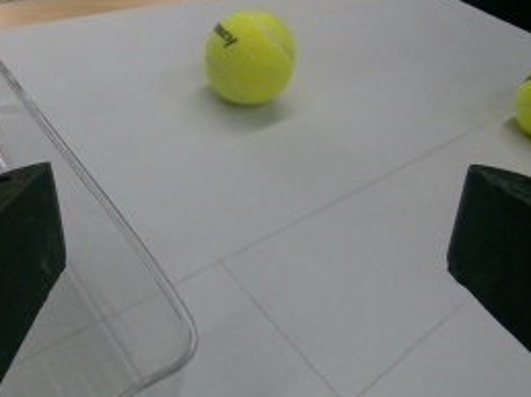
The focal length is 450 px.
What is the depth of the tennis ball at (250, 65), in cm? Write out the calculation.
Physical size ≈ 6.1 cm
Edge pixels: (250, 11), (250, 103)
Size in the image = 103 − 11 = 92 px
Depth = focal length × physical size ÷ size in the image = 450 × 6.1 ÷ 92 = 29.8 cm
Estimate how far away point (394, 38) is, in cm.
47.9
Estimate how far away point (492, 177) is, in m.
0.083
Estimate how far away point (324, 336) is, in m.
0.211
